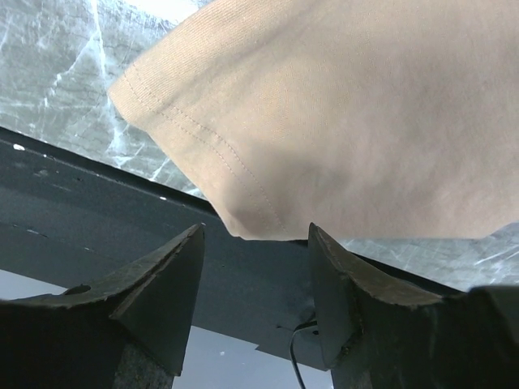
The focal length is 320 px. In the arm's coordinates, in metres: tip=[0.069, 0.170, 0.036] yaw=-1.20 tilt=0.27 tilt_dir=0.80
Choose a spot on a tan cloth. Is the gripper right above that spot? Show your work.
Tan cloth: at (359, 117)
Where the gripper would land: (261, 200)
Offset right in the image ≈ 0.044 m
Offset up in the image ≈ 0.047 m
Image right, in the arm's axes = (cos(yaw), sin(yaw)) = (cos(-1.20), sin(-1.20)) = (0.362, -0.932)
Image up, in the arm's axes = (-sin(yaw), cos(yaw)) = (0.932, 0.362)
Move = offset right · image right + offset up · image up = 0.044 · (0.362, -0.932) + 0.047 · (0.932, 0.362) = (0.060, -0.024) m
New position = tip + move = (0.069, 0.170) + (0.060, -0.024) = (0.129, 0.146) m
Distance to move = √(0.060² + (-0.024)²) = 0.065 m
Lined up (within 0.02 m)? 0.065 ≥ 0.02, so no
